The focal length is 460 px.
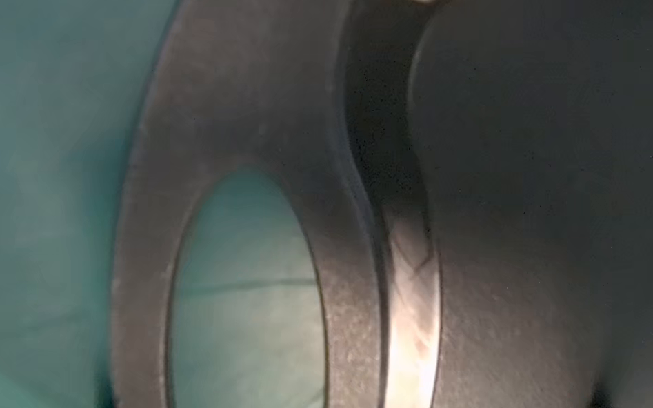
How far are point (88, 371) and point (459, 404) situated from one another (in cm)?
7.1

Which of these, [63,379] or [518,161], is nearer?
[518,161]

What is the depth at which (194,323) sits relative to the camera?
0.091 metres

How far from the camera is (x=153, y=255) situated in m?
0.085

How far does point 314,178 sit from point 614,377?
0.066m

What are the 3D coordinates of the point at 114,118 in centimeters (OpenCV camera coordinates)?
(-3.2, -1.3, 7.4)

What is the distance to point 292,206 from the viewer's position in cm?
8.0

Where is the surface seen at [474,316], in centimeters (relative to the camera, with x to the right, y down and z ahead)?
(2.7, 1.9, 8.5)

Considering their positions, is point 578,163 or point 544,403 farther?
point 544,403

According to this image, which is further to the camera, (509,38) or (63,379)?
(63,379)

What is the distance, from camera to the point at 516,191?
0.074m

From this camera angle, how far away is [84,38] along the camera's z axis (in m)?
0.065

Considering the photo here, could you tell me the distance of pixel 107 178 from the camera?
0.079m

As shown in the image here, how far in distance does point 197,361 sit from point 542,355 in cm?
6.4

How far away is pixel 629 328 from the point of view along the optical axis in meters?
0.081

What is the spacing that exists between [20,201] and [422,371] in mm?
74

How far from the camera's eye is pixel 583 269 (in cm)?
7.8

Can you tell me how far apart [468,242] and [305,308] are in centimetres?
3.2

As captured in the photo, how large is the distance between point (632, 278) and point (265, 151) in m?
0.065

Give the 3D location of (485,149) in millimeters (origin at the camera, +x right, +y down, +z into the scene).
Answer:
(26, -8, 72)

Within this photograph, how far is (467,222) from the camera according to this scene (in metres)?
0.078
